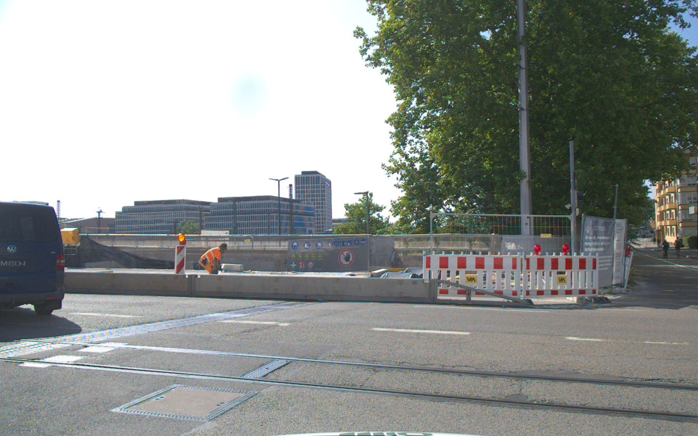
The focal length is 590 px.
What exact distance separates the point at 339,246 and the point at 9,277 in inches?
593

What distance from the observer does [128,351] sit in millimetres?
7087

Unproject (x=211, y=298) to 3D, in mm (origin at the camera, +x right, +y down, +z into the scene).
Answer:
(-3389, 1893, 13884)

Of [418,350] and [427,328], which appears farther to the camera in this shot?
[427,328]

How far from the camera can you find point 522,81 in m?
22.1

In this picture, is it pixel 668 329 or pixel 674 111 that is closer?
pixel 668 329

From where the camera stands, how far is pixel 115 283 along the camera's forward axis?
1513 centimetres

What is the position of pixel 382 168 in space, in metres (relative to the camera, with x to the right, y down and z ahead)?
(1.35, -2.15, 28.49)

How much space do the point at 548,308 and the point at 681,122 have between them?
14.6 meters

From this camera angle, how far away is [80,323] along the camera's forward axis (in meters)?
9.64

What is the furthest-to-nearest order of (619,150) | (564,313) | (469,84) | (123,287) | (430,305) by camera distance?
(469,84) → (619,150) → (123,287) → (430,305) → (564,313)

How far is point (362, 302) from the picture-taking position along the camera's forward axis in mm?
12970

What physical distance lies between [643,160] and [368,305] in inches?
526

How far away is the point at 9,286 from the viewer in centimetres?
926

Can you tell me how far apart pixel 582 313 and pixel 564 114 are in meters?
11.8

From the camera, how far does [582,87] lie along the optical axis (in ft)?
66.4

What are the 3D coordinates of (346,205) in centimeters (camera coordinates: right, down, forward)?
(-96, -96, 6685)

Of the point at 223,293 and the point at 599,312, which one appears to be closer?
the point at 599,312

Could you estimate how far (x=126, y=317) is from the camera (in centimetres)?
1043

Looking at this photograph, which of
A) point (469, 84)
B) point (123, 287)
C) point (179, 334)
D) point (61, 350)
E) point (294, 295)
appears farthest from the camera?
point (469, 84)

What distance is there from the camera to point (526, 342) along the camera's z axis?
7.96 meters

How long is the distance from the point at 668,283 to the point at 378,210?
50542mm

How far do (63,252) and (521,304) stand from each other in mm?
9013
